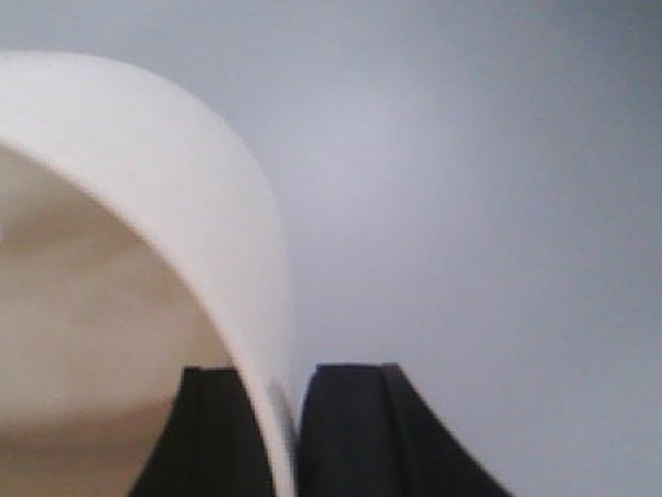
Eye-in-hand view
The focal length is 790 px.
Q1. How far from the camera would you say the white bin seen at <100, 170> is (millimeters)? Number only.
A1. 110

Q2. What's the range from the camera to the surface at <504, 319> (millimeters)? Number only.
A2. 1118

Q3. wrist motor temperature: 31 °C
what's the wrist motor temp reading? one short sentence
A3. The wrist motor temperature is 31 °C.

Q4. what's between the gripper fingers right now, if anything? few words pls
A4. rim of a white container

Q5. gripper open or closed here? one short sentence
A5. It's mostly closed, with only a narrow gap between the fingers.

Q6. The white bin seen at <100, 170> is how far from the surface at <363, 188> (millimeters)? Number only.
A6. 1096

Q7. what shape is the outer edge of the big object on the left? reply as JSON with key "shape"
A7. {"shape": "curved"}

